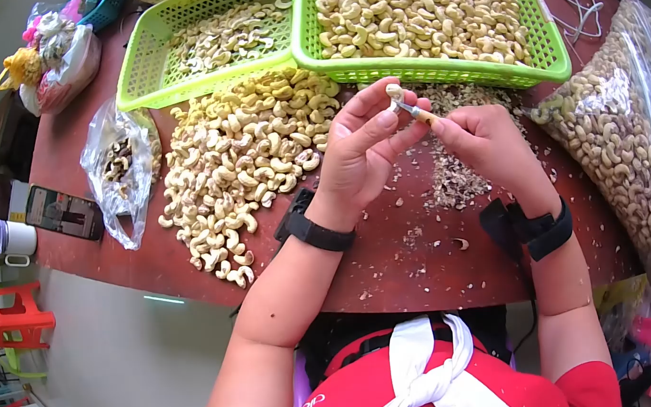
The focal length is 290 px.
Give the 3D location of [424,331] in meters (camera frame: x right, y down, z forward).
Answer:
(0.115, 0.143, 0.295)

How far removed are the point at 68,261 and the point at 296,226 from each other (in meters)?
0.56

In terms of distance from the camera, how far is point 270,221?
372mm

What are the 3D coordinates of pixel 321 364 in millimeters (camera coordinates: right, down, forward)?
(-1, 249, 407)

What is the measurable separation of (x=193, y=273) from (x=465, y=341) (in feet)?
1.17

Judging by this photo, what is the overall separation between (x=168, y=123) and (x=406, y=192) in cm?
38.9

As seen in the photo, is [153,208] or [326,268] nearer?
[326,268]

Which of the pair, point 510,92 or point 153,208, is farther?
point 153,208

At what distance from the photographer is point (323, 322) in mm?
430

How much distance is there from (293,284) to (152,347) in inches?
40.24

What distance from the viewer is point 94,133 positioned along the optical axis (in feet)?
1.12

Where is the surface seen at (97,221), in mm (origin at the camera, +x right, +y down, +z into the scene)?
(-416, 34, 420)

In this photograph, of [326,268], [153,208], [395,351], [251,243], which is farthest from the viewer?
[153,208]

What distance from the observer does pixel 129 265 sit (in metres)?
0.41

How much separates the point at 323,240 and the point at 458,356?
16.9cm

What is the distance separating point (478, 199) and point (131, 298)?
4.069 feet

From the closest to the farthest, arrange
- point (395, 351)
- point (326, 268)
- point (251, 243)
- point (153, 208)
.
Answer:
point (395, 351) < point (326, 268) < point (251, 243) < point (153, 208)

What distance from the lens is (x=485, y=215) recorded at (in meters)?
0.27

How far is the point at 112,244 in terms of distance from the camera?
1.398 feet

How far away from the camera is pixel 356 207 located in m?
0.28

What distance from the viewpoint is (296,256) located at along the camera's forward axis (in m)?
0.29

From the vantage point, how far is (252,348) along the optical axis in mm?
279
